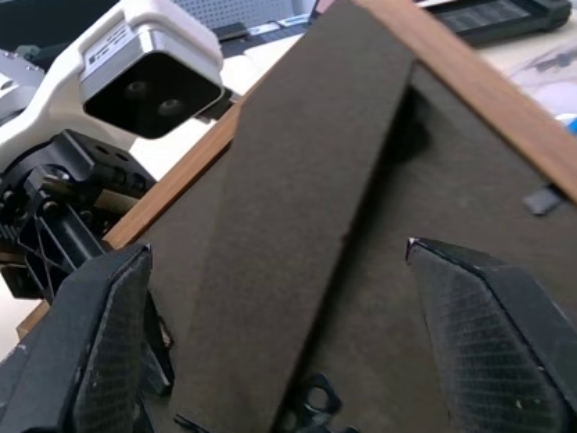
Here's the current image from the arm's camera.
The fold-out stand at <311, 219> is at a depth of 14 cm.
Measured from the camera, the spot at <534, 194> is 12 cm away.
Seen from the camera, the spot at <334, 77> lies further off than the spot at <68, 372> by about 9 cm.
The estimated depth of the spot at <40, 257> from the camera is 18 cm.
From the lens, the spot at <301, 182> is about 15 cm away.
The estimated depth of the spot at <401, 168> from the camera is 14 cm.
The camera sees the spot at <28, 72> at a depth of 24 cm.
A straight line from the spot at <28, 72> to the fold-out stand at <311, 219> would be 18 cm long.
